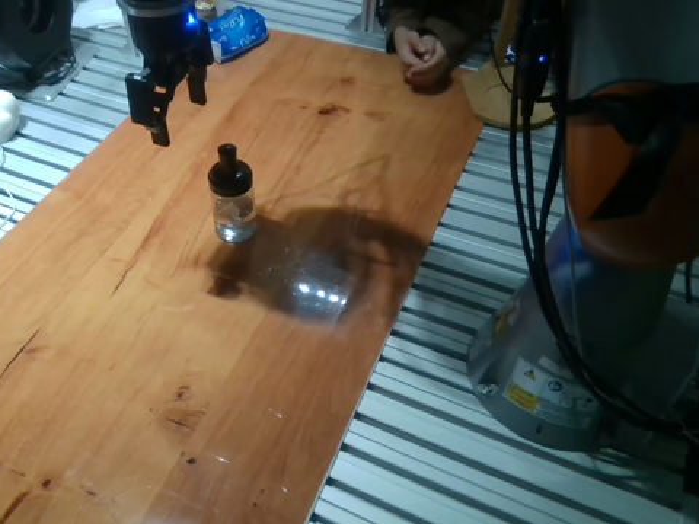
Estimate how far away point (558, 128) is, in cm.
52.2
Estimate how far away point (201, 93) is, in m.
0.849
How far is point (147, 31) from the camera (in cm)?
71.0
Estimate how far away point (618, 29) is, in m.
0.459
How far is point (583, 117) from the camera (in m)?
0.494
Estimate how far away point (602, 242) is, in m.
0.513
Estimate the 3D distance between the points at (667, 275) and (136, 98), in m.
0.540
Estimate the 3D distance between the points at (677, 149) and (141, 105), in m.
0.516
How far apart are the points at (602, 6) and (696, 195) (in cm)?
14.8
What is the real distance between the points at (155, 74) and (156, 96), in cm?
3.0
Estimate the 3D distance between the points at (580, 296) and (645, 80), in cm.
25.9
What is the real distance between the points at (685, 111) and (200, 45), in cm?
53.9
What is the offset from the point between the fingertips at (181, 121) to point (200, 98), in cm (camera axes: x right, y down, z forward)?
2.2, -3.3, 1.7
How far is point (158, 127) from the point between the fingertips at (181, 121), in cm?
6.3
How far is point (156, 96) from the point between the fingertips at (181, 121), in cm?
7.6
